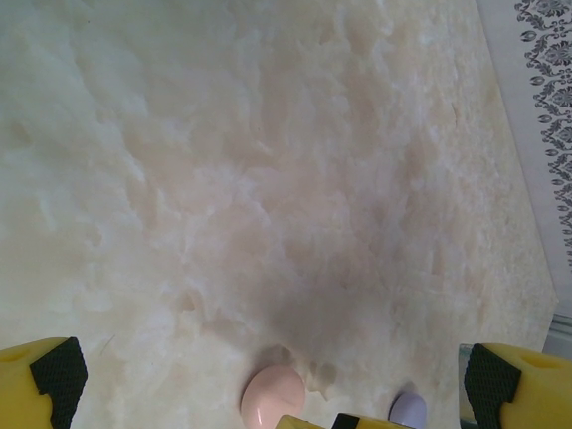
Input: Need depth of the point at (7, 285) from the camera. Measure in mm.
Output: Estimated at 164 millimeters.
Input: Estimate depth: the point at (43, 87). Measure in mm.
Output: 167 millimeters, roughly.
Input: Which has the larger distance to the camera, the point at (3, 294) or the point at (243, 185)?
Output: I think the point at (243, 185).
